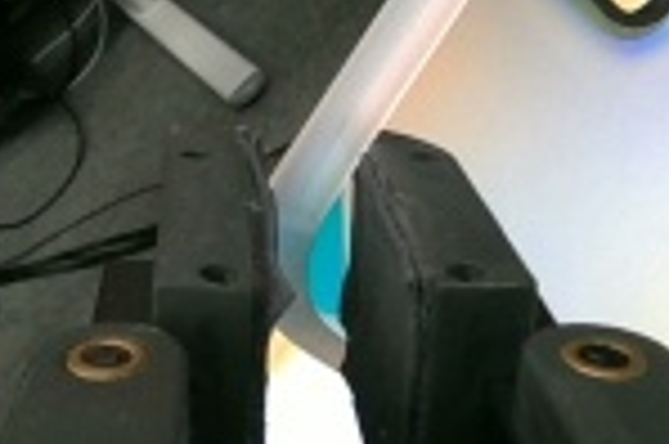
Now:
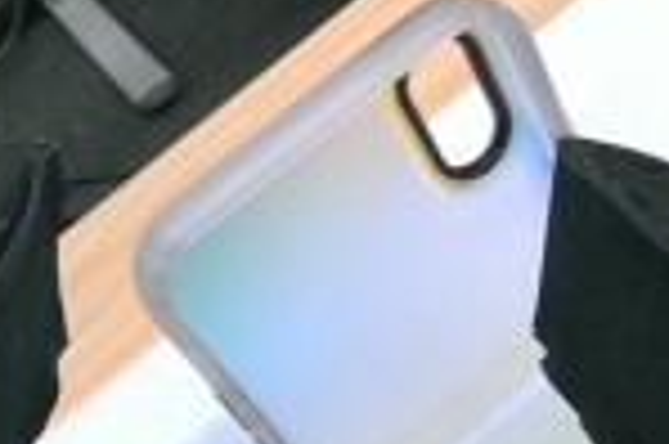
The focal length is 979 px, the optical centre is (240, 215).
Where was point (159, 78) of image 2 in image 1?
[246, 72]
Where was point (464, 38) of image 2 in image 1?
moved
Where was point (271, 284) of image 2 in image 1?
hidden
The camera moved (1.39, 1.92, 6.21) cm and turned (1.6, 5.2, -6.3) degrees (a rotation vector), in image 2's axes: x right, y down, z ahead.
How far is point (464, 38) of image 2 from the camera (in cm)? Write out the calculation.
Same point in image 1: it moved, so can't triangulate
Estimated depth: about 15.3 cm
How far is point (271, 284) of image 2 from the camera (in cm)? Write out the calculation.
Same point in image 1: hidden, so can't triangulate
Estimated depth: about 15.8 cm
